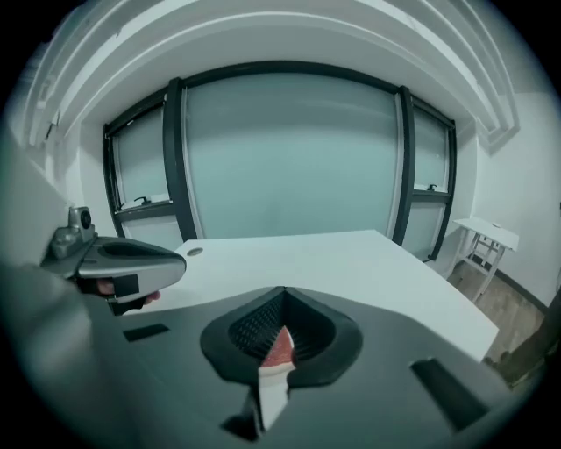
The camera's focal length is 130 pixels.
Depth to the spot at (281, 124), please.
Approx. 685 mm.
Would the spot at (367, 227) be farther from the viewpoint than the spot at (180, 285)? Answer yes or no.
Yes.
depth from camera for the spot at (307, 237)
Approx. 538 mm.
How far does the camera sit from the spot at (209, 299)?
Approx. 261 mm.
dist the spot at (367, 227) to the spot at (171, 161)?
Approx. 1450 mm.
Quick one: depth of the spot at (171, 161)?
Approx. 618 mm.
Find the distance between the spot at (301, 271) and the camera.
Approx. 356 mm.
